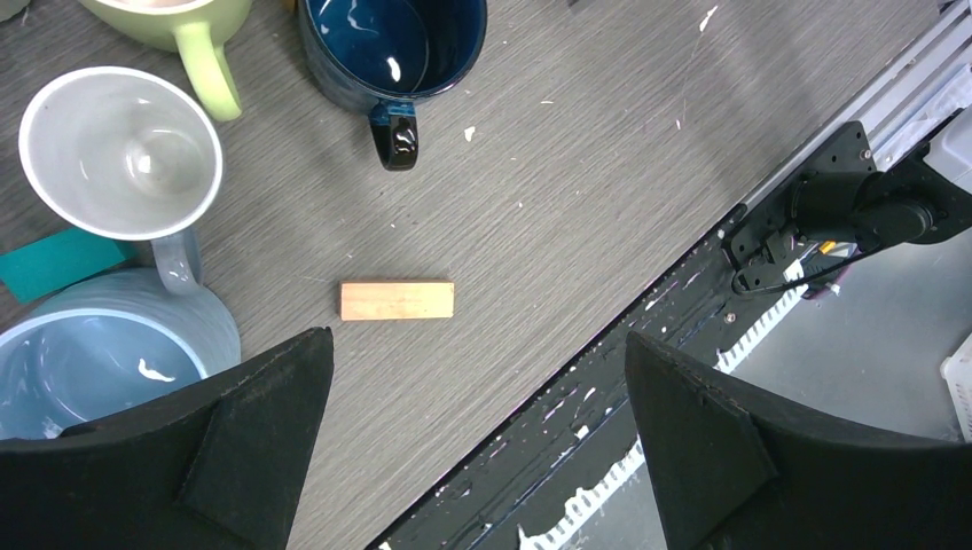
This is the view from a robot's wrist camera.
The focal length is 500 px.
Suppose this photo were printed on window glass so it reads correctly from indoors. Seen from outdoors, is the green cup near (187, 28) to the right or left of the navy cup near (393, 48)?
right
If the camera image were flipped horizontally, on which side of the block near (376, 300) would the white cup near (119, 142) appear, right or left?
right
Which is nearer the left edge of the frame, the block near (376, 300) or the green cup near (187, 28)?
the green cup
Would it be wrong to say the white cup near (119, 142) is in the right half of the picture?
yes
